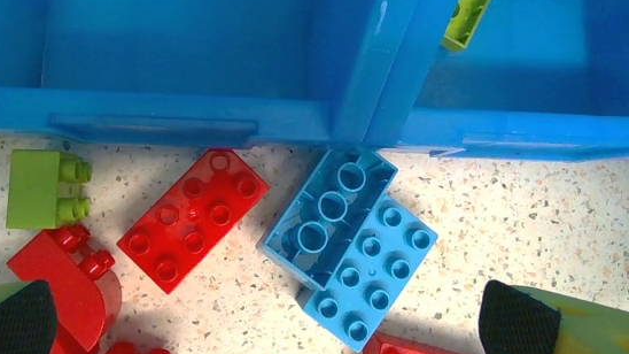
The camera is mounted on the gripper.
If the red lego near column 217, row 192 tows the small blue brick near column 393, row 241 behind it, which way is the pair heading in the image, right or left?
left
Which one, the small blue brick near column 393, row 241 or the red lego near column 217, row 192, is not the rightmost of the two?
the red lego
